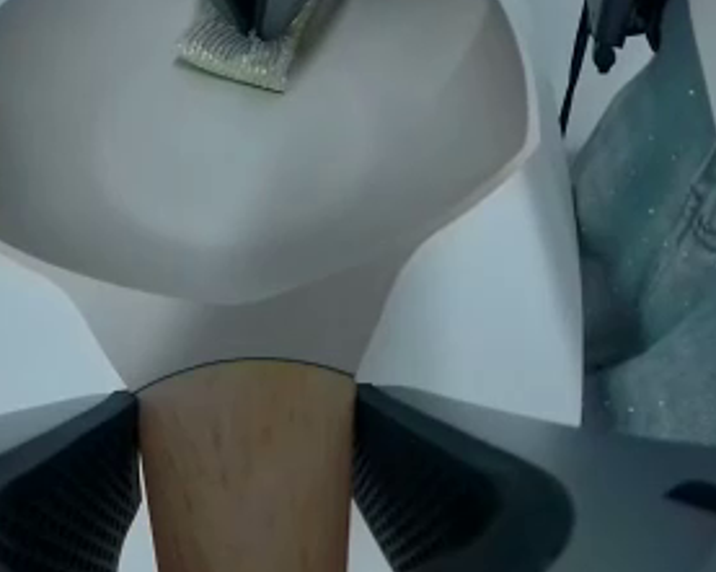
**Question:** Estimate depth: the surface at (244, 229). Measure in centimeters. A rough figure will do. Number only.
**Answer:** 21

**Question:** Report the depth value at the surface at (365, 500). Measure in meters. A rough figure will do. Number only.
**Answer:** 0.10

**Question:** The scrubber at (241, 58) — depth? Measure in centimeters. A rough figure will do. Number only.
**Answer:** 24

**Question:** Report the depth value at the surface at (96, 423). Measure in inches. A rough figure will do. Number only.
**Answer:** 3

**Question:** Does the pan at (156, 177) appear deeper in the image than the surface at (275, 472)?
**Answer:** Yes

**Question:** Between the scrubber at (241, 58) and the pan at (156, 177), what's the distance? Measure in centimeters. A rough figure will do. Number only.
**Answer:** 11

